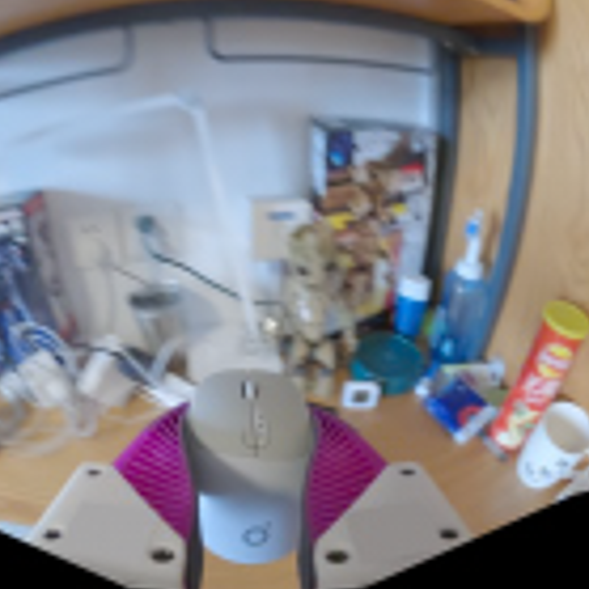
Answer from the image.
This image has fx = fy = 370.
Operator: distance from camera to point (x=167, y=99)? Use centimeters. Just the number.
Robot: 37.4
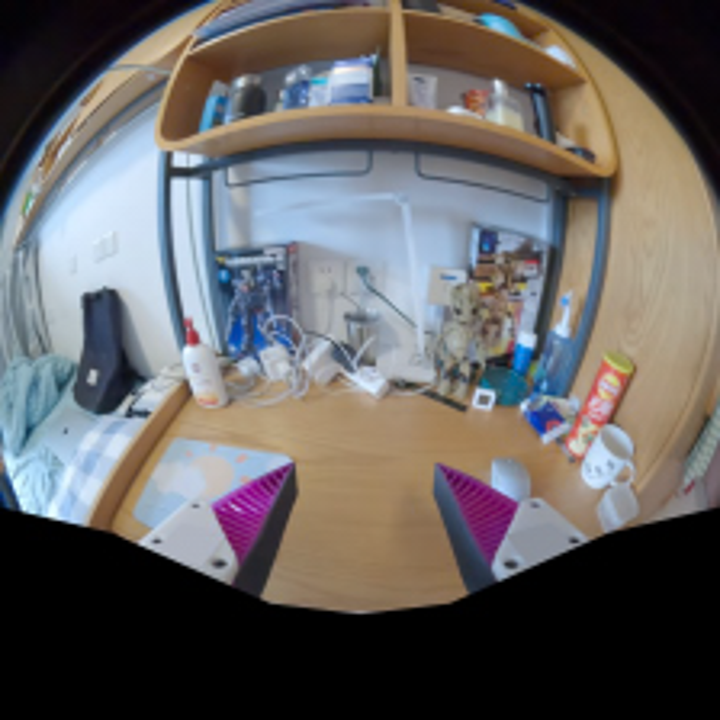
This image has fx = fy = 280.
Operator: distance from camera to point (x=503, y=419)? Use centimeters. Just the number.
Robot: 52.7
